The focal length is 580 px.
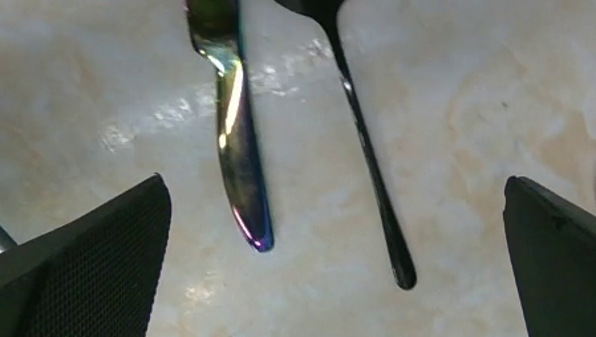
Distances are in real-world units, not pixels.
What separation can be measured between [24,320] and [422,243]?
0.734 ft

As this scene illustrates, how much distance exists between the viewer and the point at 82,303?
102 millimetres

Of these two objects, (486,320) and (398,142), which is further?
(486,320)

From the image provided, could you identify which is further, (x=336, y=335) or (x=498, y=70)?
(x=336, y=335)

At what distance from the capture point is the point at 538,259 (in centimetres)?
12.1

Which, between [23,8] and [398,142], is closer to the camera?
[23,8]

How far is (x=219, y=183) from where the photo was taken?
24.8 centimetres

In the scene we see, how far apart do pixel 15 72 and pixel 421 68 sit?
15.1 cm

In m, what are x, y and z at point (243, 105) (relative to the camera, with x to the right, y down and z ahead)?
(-0.021, -0.025, 0.222)

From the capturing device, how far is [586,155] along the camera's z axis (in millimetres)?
263

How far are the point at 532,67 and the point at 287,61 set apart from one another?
103 millimetres

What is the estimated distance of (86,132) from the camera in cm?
22.6

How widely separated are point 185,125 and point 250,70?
0.114ft

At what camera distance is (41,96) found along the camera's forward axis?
0.215 m

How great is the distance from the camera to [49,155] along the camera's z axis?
230mm

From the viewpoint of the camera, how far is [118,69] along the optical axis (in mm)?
211

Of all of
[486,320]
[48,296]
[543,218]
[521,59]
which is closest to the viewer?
[48,296]

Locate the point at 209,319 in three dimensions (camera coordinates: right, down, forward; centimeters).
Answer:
(-4.4, 7.5, 29.8)

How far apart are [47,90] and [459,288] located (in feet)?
0.728

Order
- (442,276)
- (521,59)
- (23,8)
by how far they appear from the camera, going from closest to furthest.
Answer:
(23,8)
(521,59)
(442,276)

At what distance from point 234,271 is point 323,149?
0.259ft

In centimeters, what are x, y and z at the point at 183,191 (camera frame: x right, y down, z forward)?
(-4.8, 0.9, 24.8)

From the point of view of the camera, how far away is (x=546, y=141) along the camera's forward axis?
0.255 metres
